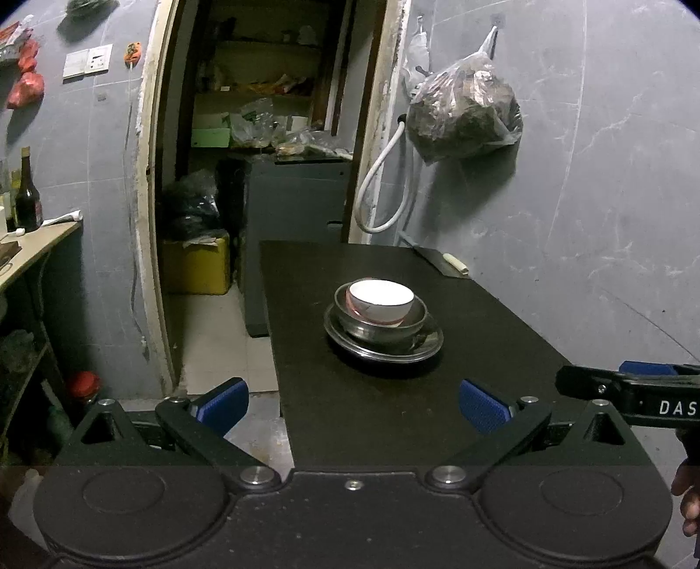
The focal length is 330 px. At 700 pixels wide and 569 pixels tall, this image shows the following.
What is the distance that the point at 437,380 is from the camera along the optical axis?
40.7 centimetres

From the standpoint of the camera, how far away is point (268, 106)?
1.837 meters

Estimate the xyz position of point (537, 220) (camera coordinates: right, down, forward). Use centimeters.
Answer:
(36.2, -15.6, 56.2)

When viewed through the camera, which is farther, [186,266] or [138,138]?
[186,266]

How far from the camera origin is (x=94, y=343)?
936 mm

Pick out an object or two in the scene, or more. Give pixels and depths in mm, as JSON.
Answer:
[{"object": "metal bowl", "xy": [379, 323], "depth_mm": 419}, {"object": "white bowl", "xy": [380, 300], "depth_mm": 414}, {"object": "black table", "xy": [481, 306], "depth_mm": 637}, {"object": "metal plate", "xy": [419, 345], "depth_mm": 429}]

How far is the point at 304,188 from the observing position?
1.340 m

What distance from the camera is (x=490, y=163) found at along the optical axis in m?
0.671

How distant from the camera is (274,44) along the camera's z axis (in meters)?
1.594

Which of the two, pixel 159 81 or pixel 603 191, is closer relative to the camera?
pixel 603 191

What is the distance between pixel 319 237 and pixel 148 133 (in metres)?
0.897

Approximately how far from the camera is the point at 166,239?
1.651 m

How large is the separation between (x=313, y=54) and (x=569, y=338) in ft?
7.277

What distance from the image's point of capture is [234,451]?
66mm

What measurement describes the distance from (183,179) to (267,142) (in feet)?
1.926

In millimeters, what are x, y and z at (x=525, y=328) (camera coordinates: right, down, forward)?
(337, 57, 580)

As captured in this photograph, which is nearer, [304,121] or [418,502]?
[418,502]

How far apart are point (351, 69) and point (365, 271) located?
161.3 cm
